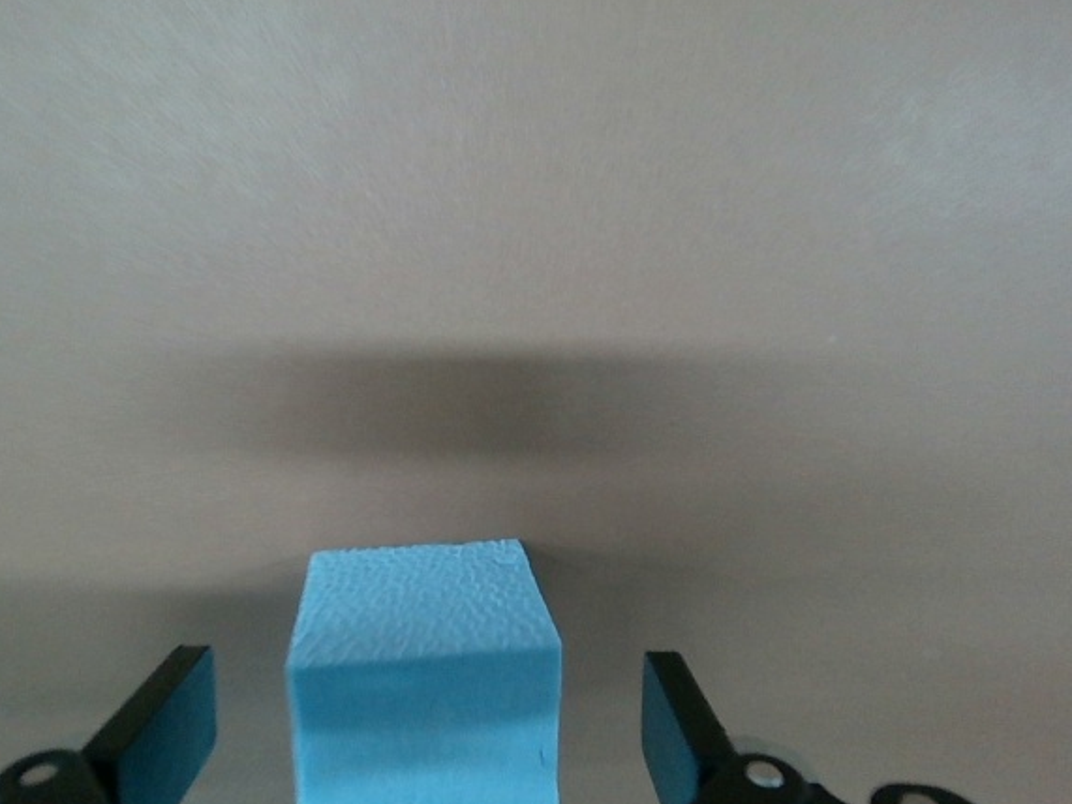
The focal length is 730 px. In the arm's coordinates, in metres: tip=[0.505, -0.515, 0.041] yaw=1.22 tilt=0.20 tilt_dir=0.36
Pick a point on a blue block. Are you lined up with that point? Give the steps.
Blue block: at (421, 684)
Where the gripper would land: (431, 664)
Gap right in the picture: about -0.003 m
Gap up in the picture: about 0.001 m
Picture right, in the arm's axes = (cos(yaw), sin(yaw)) = (cos(1.22), sin(1.22)) = (0.344, 0.939)
Picture up, in the arm's axes = (-sin(yaw), cos(yaw)) = (-0.939, 0.344)
Move = gap right * picture right + gap up * picture up = -0.003 * (0.344, 0.939) + 0.001 * (-0.939, 0.344) = (-0.002, -0.002) m
Target = tip + move = (0.505, -0.515) + (-0.002, -0.002) = (0.503, -0.517) m
Length of the move = sqrt((-0.002)^2 + (-0.002)^2) = 0.003 m
Lined up (within 0.02 m)? 0.003 < 0.02, so yes
